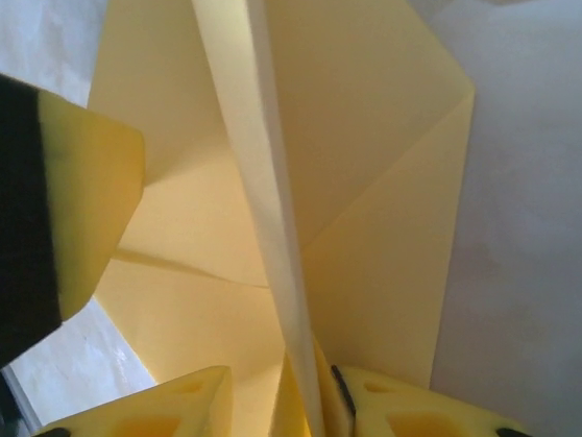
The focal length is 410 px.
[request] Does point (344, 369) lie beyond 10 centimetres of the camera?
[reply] no
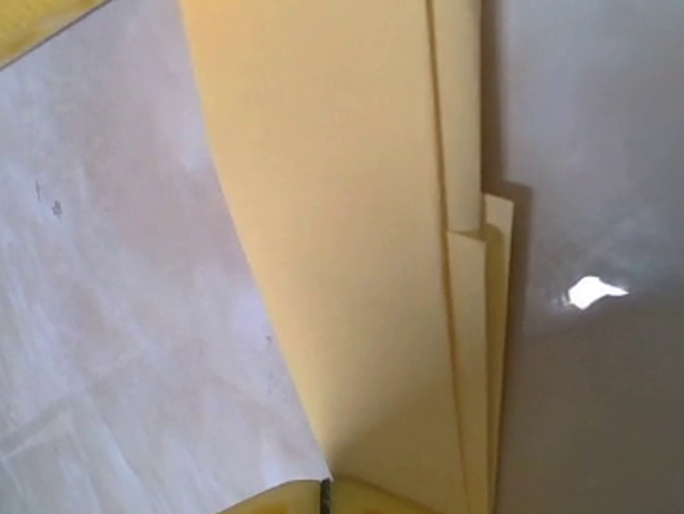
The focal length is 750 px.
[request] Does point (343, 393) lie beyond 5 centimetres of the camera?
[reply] yes
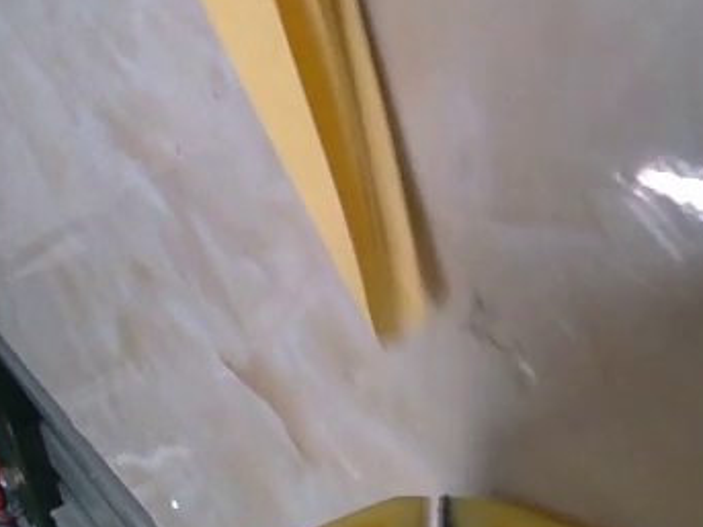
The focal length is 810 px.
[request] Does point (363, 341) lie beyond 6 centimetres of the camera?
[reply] yes
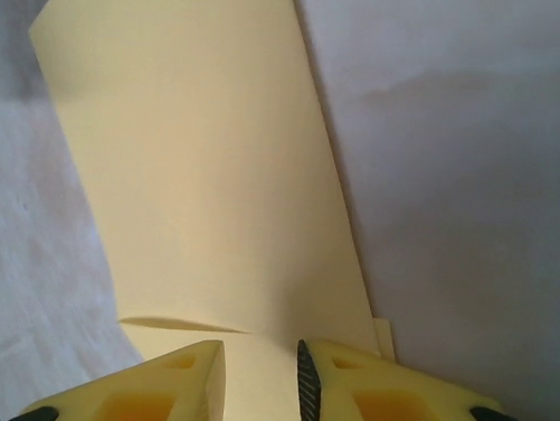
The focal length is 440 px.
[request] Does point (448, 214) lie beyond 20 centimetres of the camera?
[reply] no
